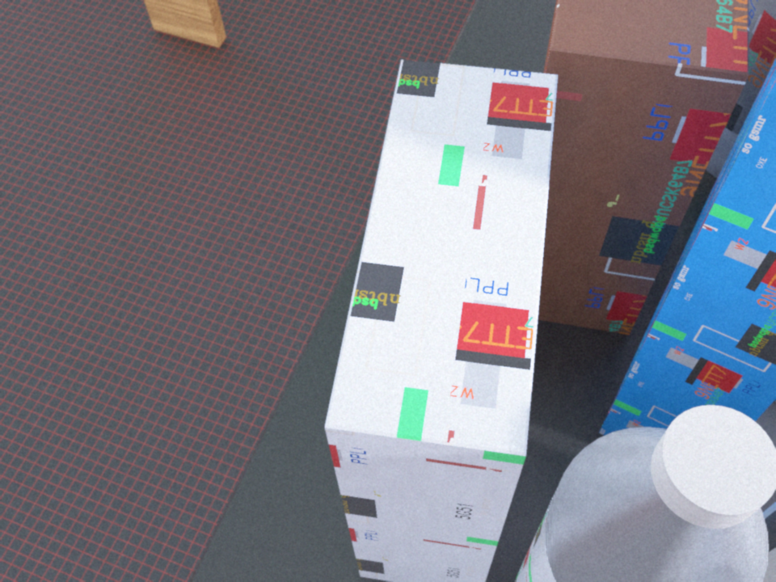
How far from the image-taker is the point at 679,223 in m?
0.395

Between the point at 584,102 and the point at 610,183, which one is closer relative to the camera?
the point at 584,102

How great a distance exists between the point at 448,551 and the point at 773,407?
0.216 metres

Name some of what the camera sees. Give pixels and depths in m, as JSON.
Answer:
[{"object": "bottle", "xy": [661, 505], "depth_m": 0.244}]

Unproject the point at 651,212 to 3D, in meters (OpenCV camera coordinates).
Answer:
(0.119, -0.036, 0.392)

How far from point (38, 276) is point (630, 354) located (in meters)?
1.232

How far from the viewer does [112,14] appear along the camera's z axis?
1794 mm

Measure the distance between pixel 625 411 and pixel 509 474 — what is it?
18.0 centimetres

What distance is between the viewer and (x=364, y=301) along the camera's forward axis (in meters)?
0.276

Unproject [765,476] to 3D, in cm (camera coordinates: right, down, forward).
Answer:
(9.8, 4.8, 22.6)

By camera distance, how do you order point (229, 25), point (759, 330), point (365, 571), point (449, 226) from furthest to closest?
point (229, 25) > point (365, 571) > point (759, 330) > point (449, 226)

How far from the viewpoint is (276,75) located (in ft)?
5.564

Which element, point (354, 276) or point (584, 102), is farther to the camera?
point (354, 276)

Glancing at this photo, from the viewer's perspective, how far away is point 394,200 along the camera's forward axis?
29.6 cm

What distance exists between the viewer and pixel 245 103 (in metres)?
1.661

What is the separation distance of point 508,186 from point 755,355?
124mm

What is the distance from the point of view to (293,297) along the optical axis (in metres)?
1.441

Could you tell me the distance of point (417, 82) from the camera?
323 mm
